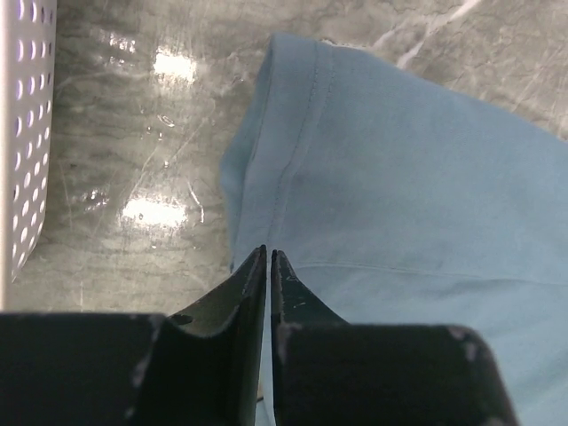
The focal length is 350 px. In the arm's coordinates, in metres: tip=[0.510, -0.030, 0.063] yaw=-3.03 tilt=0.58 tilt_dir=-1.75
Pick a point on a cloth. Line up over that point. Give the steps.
Cloth: pixel (413, 201)
Going straight down, the gripper lands at: (258, 223)
Error right in the picture ~ 0.090 m
Error up in the picture ~ 0.009 m
Picture right, in the arm's axes = (cos(yaw), sin(yaw)) = (cos(-3.03), sin(-3.03)) = (-0.994, -0.111)
Picture up, in the arm's axes = (-sin(yaw), cos(yaw)) = (0.111, -0.994)
Move = error right * picture right + error up * picture up = 0.090 * (-0.994, -0.111) + 0.009 * (0.111, -0.994) = (-0.088, -0.019) m
Goal = tip + move = (0.510, -0.030) + (-0.088, -0.019) = (0.422, -0.049) m
Distance to move = sqrt((-0.088)**2 + (-0.019)**2) = 0.090 m
Already lined up (within 0.02 m)? 0.090 >= 0.02, so no
